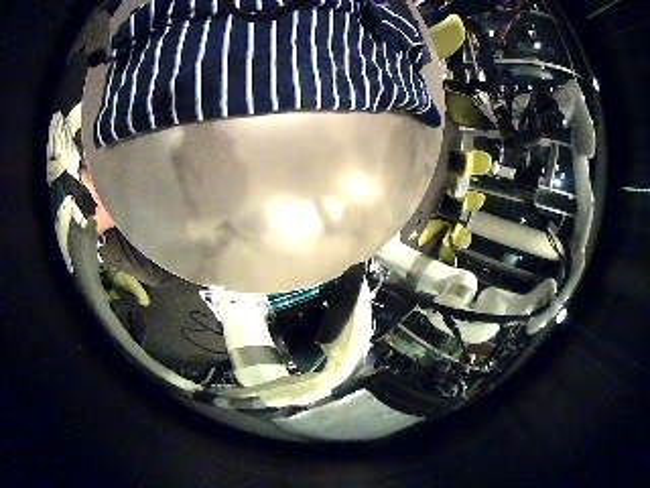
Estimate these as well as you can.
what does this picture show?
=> a round fisheye view of a dark blue and white striped fabric item on a smooth, shiny beige surface, with a jumble of dark, white and yellow things around it.
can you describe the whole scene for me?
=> it's a wide fisheye shot with black all around the edges of the round view. a dark blue fabric item with white stripes sits at the top of a shiny, pale beige surface that reflects some bright light. around that there's a cluttered mix of dark and white shapes, with several yellow bits mostly on the right.
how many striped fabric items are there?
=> just one
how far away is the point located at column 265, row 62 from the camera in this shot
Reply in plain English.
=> I'd estimate 0.154 meters.
